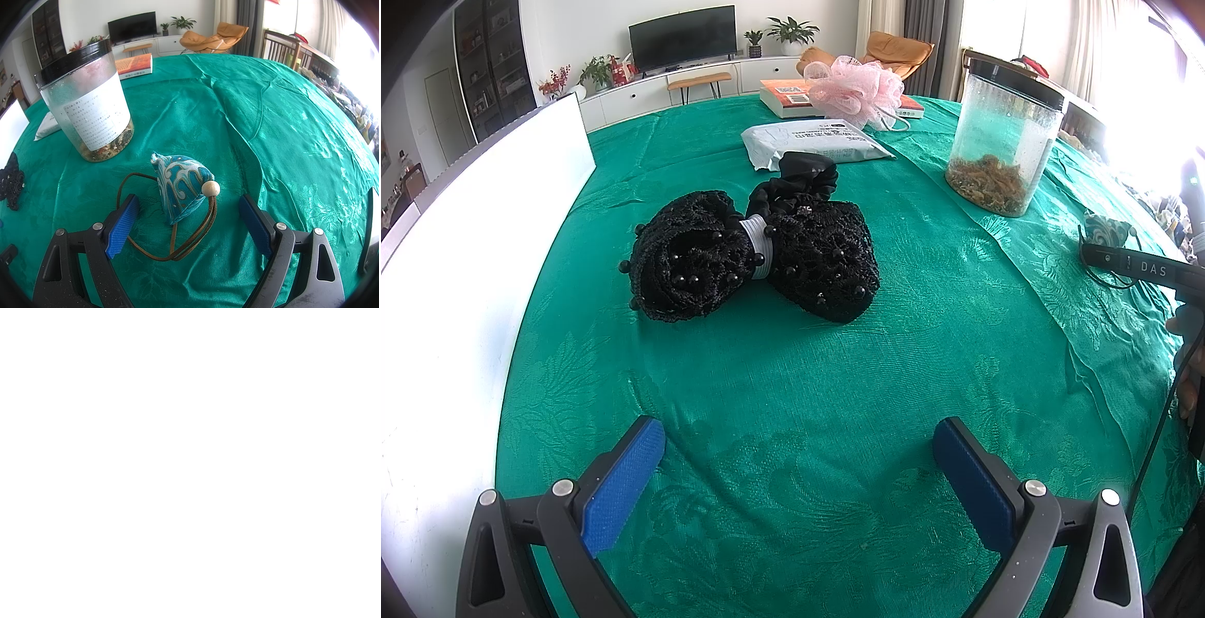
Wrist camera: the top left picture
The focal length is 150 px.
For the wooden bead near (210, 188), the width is 10 mm.
